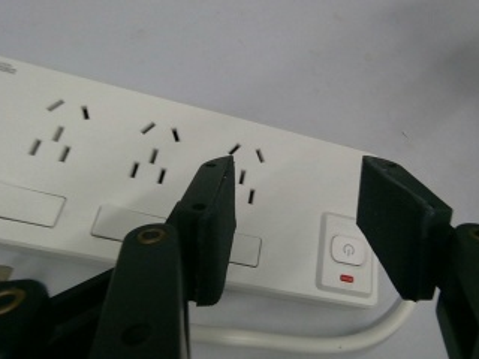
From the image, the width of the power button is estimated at 1.3 cm.
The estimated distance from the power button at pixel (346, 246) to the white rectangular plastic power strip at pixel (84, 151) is 13.3 cm.
